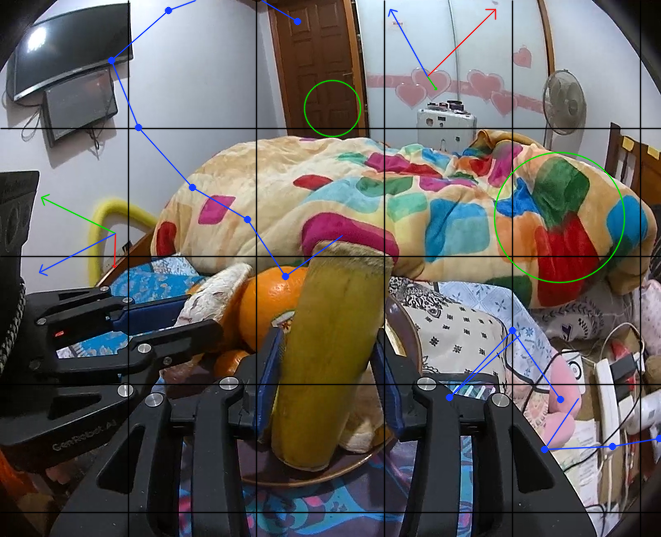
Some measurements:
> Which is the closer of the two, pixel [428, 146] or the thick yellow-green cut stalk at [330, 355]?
Going with the thick yellow-green cut stalk at [330, 355].
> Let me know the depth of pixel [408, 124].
About 1.57m.
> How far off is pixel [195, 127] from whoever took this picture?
I'd say 1.39m.
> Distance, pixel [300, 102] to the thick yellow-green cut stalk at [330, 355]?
They're about 2.79m apart.
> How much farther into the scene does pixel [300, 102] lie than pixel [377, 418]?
Around 2.09m deeper.
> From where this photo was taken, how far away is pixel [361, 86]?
Around 1.45m.
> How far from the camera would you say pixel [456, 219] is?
Looks like 0.40m.
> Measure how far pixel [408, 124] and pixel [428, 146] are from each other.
Approximately 0.39m.
